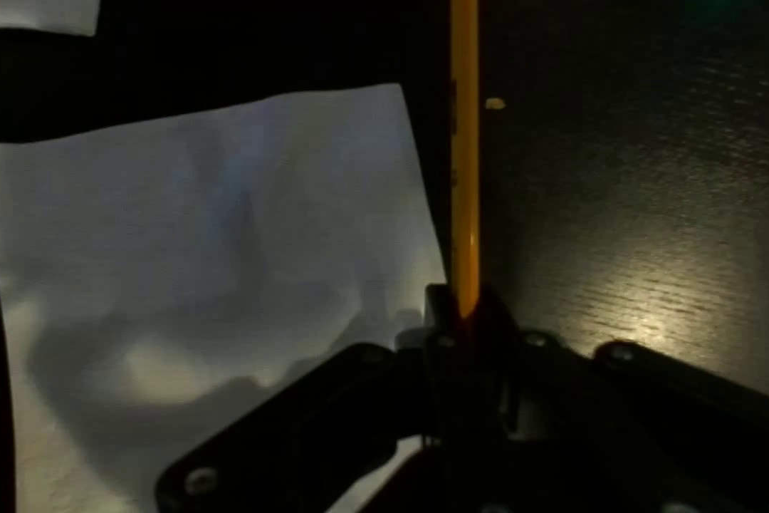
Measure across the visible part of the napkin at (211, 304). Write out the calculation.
Real size ≈ 16.4 cm
Opposite edges: (6, 340), (442, 264)
Size in the image = √((442 − 6)² + (340 − 264)²) = 443 px
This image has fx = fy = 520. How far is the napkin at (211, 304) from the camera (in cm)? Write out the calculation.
Depth = focal length × real size / size in the image = 520 × 16.4 / 443 = 19.3 cm
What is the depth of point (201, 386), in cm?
18.8
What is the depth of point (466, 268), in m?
0.153
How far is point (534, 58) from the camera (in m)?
0.220
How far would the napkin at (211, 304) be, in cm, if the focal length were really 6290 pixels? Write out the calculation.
Depth = focal length × real size / size in the image = 6290 × 16.4 / 443 = 232.9 cm
